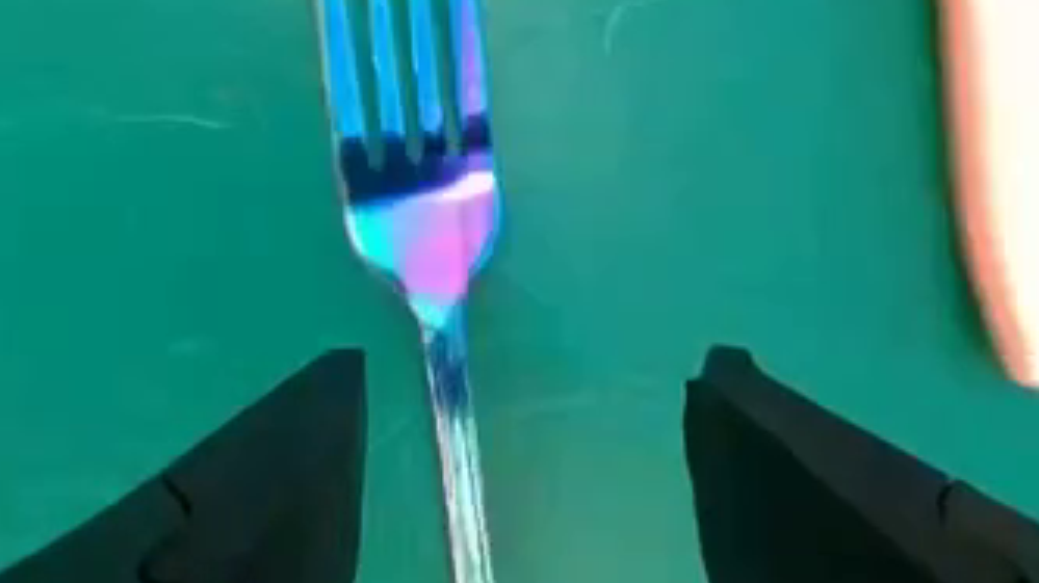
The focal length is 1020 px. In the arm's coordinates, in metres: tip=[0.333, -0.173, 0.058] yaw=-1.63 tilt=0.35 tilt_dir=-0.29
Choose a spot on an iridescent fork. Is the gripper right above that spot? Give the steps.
Iridescent fork: at (422, 219)
Where the gripper would land: (464, 332)
Error right in the image: about -0.007 m
Error up in the image: about 0.018 m
Image right, in the arm's axes = (cos(yaw), sin(yaw)) = (cos(-1.63), sin(-1.63)) = (-0.059, -0.998)
Image up, in the arm's axes = (-sin(yaw), cos(yaw)) = (0.998, -0.059)
Move = error right * image right + error up * image up = -0.007 * (-0.059, -0.998) + 0.018 * (0.998, -0.059) = (0.018, 0.006) m
Target = tip + move = (0.333, -0.173) + (0.018, 0.006) = (0.351, -0.167) m
Distance to move = sqrt(0.018^2 + 0.006^2) = 0.019 m
Lined up (within 0.02 m)? 0.019 < 0.02, so yes
